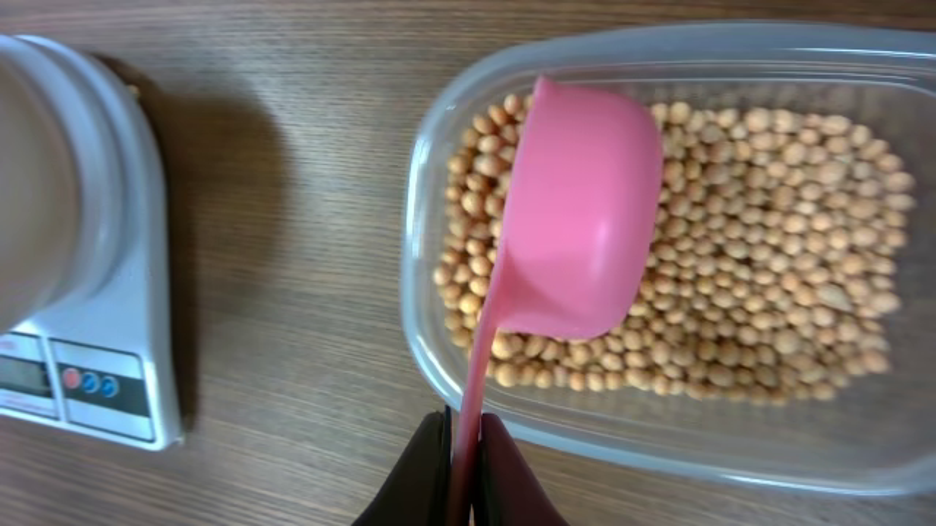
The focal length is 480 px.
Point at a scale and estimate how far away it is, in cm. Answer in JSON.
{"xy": [85, 355], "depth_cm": 25.9}
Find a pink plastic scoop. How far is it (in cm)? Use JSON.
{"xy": [579, 211], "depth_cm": 10.3}
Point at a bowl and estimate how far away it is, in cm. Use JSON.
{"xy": [850, 446], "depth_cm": 12.8}
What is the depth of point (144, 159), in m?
0.236
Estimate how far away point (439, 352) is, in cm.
14.9
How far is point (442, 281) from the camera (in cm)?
14.8
